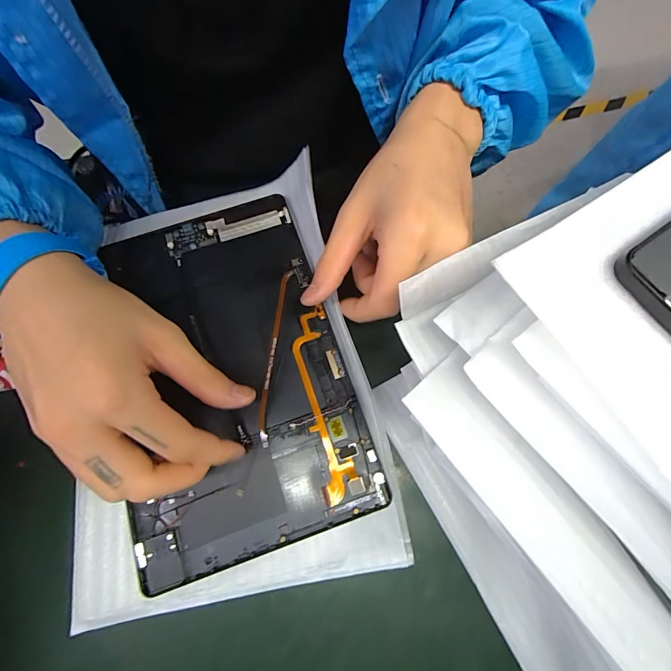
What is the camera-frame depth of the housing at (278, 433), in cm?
24.5
